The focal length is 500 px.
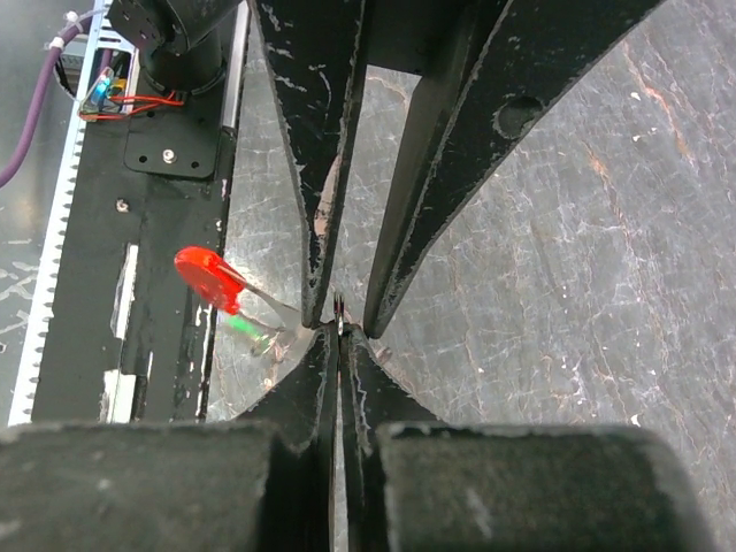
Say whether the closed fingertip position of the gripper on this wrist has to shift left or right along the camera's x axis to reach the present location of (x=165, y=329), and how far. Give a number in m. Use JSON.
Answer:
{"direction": "left", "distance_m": 0.143}

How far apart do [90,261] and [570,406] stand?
0.396 metres

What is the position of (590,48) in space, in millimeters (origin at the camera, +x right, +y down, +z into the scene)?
(36, -37, 82)

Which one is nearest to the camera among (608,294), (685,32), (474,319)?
(474,319)

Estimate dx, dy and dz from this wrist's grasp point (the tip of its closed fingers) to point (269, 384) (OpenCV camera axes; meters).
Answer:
(-0.066, 0.065, 0.222)

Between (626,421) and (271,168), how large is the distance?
0.363m

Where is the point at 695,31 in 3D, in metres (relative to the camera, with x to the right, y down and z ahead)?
(0.347, -0.260, 0.541)

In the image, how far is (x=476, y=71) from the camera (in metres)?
0.088

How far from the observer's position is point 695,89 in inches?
20.57

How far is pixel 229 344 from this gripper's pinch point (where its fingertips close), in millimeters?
246

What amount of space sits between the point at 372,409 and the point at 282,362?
0.304 meters

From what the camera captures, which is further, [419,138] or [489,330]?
[489,330]

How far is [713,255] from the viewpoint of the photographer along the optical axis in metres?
0.479

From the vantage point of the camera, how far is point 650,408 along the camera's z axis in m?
0.429

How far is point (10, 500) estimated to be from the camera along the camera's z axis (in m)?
0.030

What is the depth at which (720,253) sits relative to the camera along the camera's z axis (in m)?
0.481

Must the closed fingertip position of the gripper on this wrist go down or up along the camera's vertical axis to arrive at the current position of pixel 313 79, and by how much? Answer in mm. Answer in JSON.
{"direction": "up", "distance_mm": 54}

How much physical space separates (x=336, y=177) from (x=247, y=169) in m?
0.319

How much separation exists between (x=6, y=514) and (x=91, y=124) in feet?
1.405

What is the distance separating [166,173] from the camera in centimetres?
38.2

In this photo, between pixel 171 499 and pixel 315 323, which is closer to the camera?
pixel 171 499

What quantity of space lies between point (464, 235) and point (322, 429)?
1.221 feet

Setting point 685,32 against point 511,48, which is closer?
point 511,48

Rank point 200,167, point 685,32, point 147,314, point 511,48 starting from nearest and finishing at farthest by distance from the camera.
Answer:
point 511,48
point 147,314
point 200,167
point 685,32

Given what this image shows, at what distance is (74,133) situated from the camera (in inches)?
15.02

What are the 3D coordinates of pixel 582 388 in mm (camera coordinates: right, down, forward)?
(178, 94, 421)

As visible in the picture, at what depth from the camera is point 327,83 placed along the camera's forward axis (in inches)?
3.63
